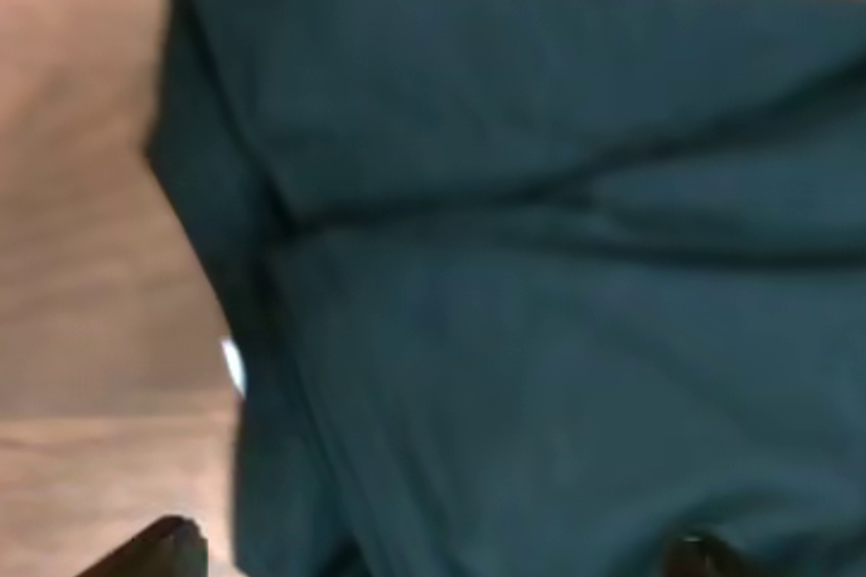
Is the dark cloth at (599, 209) sitting left or right of the fingertips?
Answer: right
From the tips of the fingers, how far forward along the approach axis is the dark cloth at (599, 209)? No need to be exact.
Answer: 21 cm
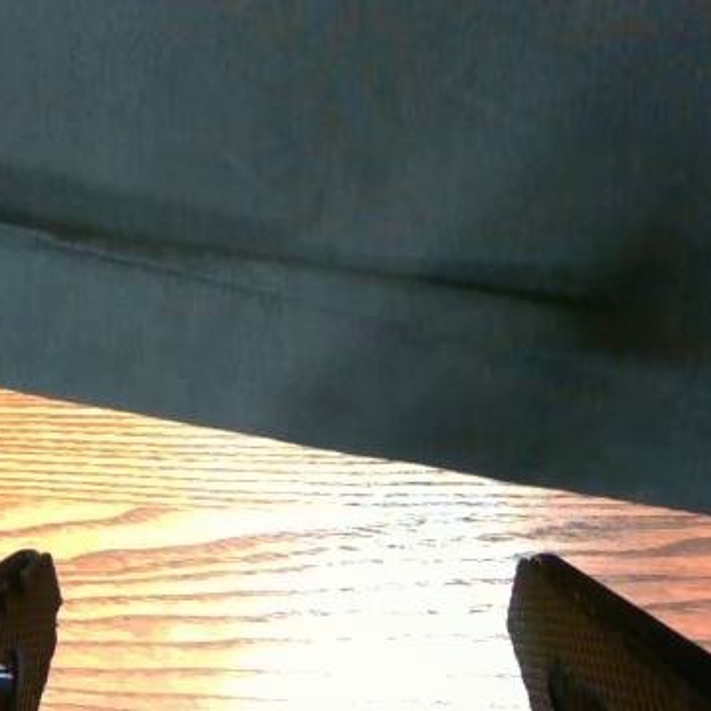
Is the garment at (492, 237) sitting left or right of the fingertips?
Answer: right
From the tips of the fingers, how far forward along the approach axis is the garment at (492, 237)? No need to be exact.
Answer: 8 cm
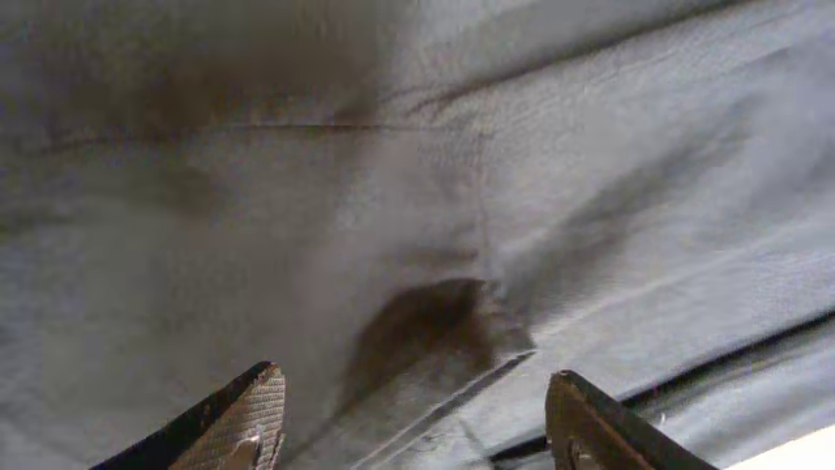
From the tips of the fingers, how far forward along the approach axis is the garment at (441, 187)? No need to be exact.
Answer: 6 cm
